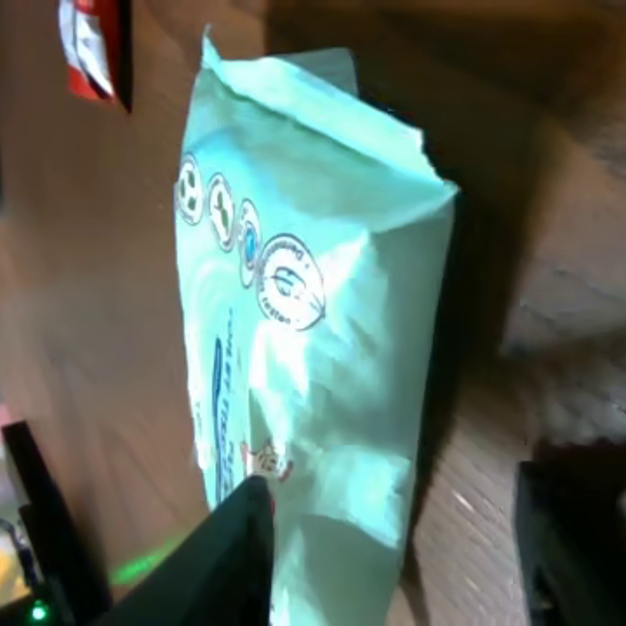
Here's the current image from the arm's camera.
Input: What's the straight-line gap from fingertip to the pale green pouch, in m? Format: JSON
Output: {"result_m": 0.05}
